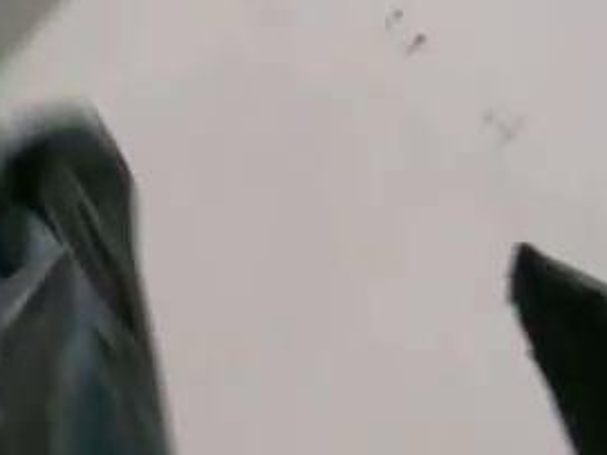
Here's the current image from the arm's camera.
* **real distance the point at 225,57 to the point at 178,119 (meters):** 0.068
* **foreground pick, the point at 540,202 vs the point at 267,160:** point at 540,202
* **the point at 178,119/the point at 346,422 closer to camera:** point at 346,422
* **depth reading for the point at 162,292 (meters):** 0.678
* **the point at 225,57 z distance from camera (meters):** 0.748
* **measured depth of the point at 417,59 (meters):** 0.637
* **measured distance the point at 267,160 to the point at 346,422 (meters):** 0.212
